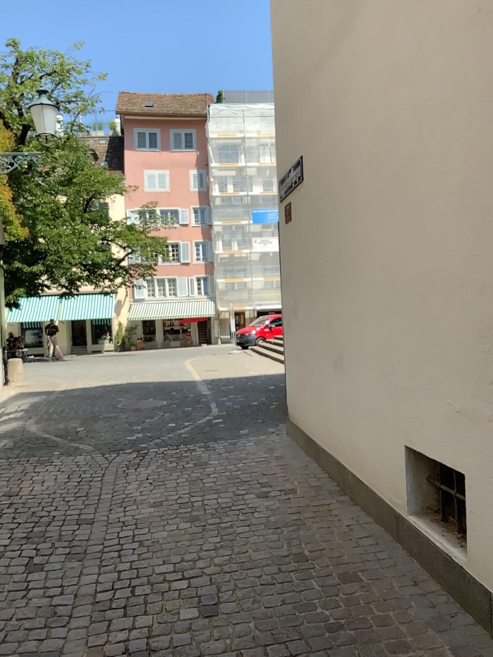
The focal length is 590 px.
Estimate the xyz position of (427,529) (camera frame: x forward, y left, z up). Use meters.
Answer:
(2.92, -0.89, -0.99)

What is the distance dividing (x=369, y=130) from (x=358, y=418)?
71.3 inches

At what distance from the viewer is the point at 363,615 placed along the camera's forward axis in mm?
2589

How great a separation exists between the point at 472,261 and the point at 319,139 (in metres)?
2.41

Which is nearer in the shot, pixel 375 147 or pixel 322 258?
pixel 375 147

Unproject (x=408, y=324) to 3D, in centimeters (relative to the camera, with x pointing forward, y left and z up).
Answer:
(308, -84, 2)

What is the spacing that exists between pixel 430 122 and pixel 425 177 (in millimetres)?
245

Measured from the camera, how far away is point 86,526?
12.6 feet

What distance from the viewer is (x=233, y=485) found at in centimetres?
448

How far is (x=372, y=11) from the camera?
3.32 meters

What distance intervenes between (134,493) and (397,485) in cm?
206

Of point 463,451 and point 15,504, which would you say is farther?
point 15,504

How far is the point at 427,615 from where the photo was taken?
255cm

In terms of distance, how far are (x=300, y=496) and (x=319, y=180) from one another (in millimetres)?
2343

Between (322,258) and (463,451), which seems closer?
(463,451)

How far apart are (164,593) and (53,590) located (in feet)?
1.91

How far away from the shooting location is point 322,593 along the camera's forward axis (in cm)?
280

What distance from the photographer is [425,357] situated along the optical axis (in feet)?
9.52

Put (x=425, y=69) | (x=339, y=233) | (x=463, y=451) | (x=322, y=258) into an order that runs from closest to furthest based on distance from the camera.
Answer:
(x=463, y=451), (x=425, y=69), (x=339, y=233), (x=322, y=258)

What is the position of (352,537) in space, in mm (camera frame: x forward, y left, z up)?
(3392, -605, -1189)

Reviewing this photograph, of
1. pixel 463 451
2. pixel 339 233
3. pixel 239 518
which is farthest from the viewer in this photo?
pixel 339 233

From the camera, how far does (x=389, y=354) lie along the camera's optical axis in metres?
3.36

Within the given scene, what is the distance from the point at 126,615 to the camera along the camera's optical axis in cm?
274
